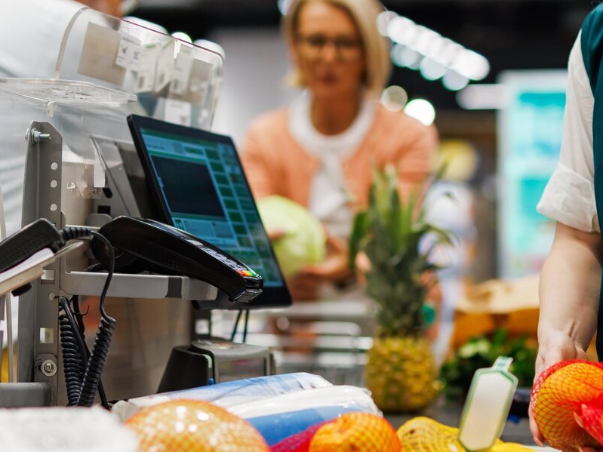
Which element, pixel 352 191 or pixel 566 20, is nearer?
pixel 352 191

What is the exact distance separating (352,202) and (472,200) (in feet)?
40.9

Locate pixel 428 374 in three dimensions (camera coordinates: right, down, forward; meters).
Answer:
(0.30, 0.35, 2.71)

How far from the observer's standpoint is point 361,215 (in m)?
3.03

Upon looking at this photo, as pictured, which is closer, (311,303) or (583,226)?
(583,226)

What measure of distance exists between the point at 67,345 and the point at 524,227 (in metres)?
9.90

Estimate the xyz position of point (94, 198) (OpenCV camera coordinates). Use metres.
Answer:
(-0.31, -0.04, 1.75)

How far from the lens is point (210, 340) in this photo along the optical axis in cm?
203

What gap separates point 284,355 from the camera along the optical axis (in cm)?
339

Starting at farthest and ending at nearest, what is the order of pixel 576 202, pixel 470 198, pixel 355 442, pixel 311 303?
pixel 470 198, pixel 311 303, pixel 576 202, pixel 355 442

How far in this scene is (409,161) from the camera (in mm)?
4180

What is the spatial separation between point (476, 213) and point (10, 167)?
14878 millimetres

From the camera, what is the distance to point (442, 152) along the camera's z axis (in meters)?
20.3

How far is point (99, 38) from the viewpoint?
1967 mm

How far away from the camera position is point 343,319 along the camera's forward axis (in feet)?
11.3

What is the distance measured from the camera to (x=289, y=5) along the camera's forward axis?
443 cm

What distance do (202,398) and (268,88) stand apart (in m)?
14.2

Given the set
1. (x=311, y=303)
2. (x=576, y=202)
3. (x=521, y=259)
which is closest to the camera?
(x=576, y=202)

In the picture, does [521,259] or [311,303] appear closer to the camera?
[311,303]

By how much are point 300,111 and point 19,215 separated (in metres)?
1.64

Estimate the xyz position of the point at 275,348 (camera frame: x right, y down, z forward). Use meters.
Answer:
(-0.07, 0.33, 3.14)

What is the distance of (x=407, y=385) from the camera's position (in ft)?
8.72

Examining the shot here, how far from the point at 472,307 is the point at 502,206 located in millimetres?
9506
